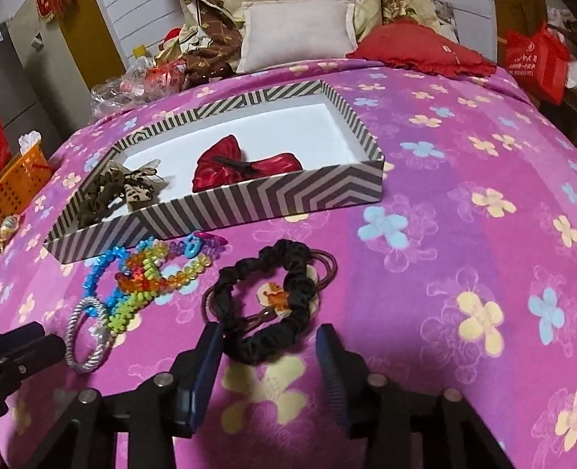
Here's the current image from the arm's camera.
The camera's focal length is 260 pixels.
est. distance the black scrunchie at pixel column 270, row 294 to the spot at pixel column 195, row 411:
86 mm
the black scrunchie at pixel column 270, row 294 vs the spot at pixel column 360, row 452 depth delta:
59 mm
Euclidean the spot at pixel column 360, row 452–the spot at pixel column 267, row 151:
256 mm
